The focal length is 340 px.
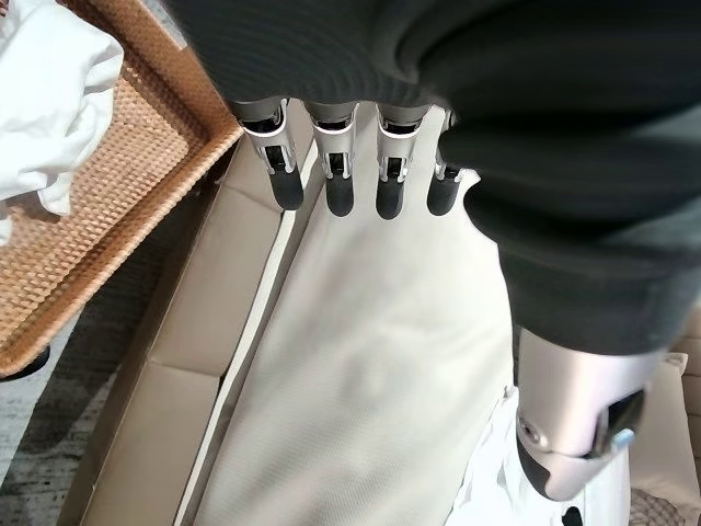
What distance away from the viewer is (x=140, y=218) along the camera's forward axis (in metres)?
0.378

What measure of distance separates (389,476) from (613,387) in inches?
11.81

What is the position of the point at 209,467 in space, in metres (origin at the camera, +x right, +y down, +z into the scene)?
(-0.149, 0.189, 0.346)

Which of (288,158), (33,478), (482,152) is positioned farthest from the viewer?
(33,478)

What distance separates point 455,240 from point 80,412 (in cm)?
53.5

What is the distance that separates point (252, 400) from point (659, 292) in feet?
1.189

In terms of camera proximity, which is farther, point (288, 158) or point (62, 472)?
point (62, 472)

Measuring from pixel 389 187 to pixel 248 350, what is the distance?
0.290m

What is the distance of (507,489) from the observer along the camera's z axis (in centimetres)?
42.5

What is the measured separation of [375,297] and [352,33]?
313mm

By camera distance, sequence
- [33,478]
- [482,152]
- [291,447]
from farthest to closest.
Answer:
[33,478] > [291,447] > [482,152]

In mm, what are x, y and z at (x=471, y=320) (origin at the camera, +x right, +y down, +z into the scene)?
(138, 48, 411)

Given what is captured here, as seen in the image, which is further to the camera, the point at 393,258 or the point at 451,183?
the point at 393,258

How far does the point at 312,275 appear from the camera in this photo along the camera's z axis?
0.392 m

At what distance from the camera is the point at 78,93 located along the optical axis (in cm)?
32.7

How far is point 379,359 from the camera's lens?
1.131 feet

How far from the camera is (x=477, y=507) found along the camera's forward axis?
0.373m

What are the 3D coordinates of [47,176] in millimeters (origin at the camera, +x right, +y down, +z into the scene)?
(-294, -98, 323)

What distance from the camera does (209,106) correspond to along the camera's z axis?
1.412 ft

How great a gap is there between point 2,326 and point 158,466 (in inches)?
7.58

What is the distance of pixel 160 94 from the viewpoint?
0.431 m

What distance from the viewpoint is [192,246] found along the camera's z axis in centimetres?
40.0

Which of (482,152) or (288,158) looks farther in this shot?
(288,158)
